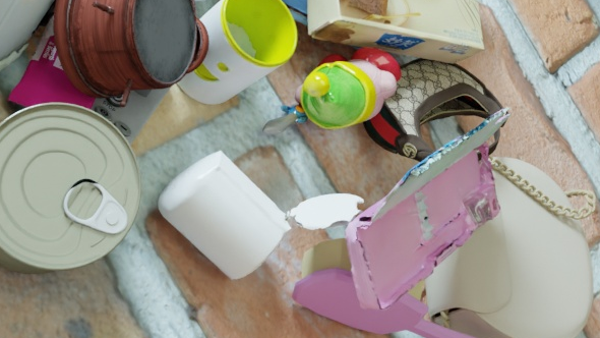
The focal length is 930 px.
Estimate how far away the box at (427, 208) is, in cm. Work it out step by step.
Edge pixels: (349, 257), (508, 116)
Real size ≈ 19.7 cm
Size in pixels = √((508 − 349)² + (257 − 116)²) = 213 px
Depth = focal length × real size / size in pixels = 930 × 19.7 / 213 = 86.0 cm
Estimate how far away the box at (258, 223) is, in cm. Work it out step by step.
Edge pixels: (185, 170), (348, 221)
Real size ≈ 15.3 cm
Size in pixels = √((348 − 185)² + (221 − 170)²) = 171 px
Depth = focal length × real size / size in pixels = 930 × 15.3 / 171 = 83.2 cm
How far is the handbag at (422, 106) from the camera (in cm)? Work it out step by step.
Edge pixels: (371, 140), (473, 75)
Real size ≈ 13.4 cm
Size in pixels = √((473 − 371)² + (140 − 75)²) = 121 px
Depth = focal length × real size / size in pixels = 930 × 13.4 / 121 = 103.0 cm
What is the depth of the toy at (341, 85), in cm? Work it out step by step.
Edge pixels: (265, 124), (396, 91)
Real size ≈ 13.6 cm
Size in pixels = √((396 − 265)² + (124 − 91)²) = 135 px
Depth = focal length × real size / size in pixels = 930 × 13.6 / 135 = 93.7 cm
